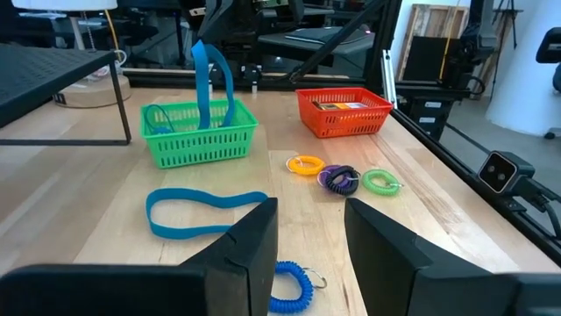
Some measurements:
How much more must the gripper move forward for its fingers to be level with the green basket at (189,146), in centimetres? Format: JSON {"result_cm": 29.1}
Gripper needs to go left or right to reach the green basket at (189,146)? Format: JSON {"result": "left"}
